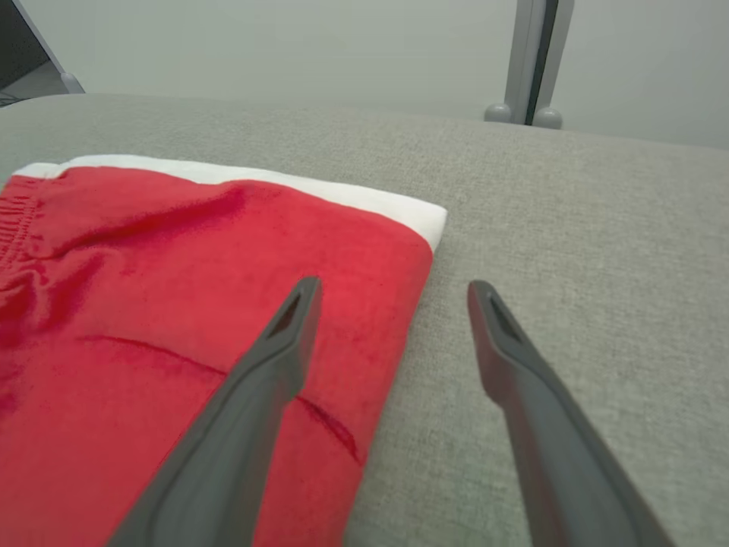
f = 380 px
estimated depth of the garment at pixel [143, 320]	123mm.
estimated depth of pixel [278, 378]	78mm.
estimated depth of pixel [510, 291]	158mm.
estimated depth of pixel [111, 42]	747mm.
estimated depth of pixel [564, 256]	167mm.
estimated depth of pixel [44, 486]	103mm.
